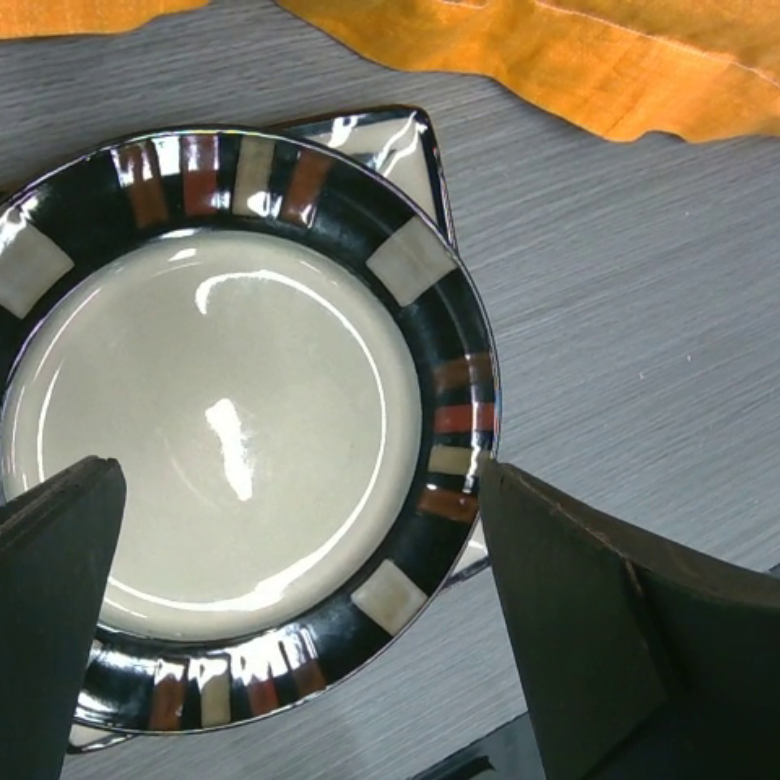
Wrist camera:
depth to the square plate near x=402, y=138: 0.240 metres
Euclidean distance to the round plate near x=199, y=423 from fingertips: 0.098 metres
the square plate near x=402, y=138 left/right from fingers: Right 0.038 metres
